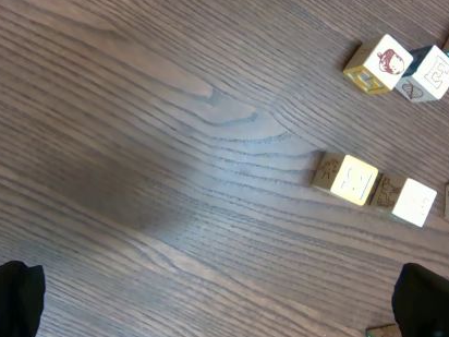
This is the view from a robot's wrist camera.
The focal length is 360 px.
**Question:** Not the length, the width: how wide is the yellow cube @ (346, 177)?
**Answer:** 4 centimeters

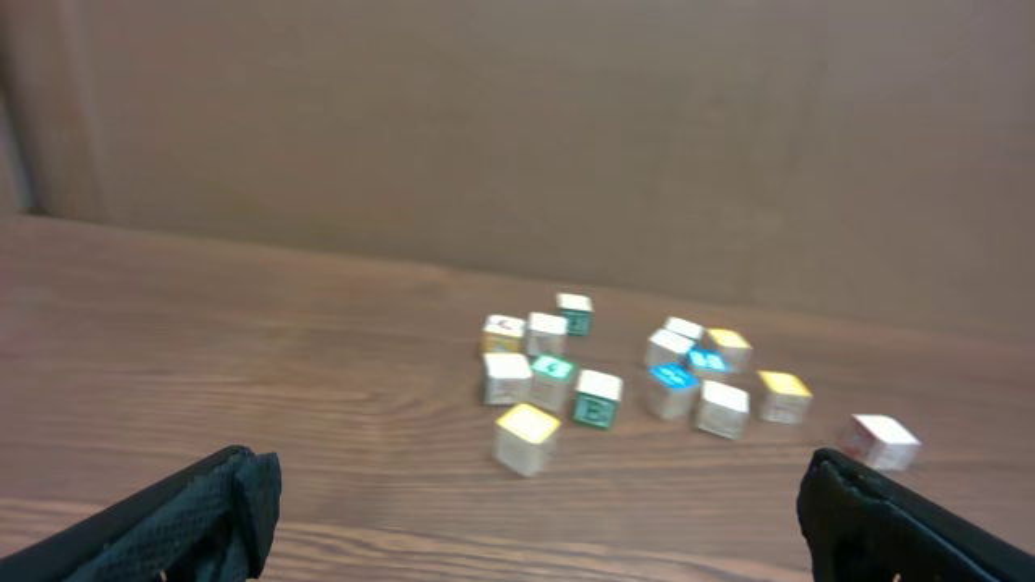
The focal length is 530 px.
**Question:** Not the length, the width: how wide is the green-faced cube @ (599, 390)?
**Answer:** 3 centimeters

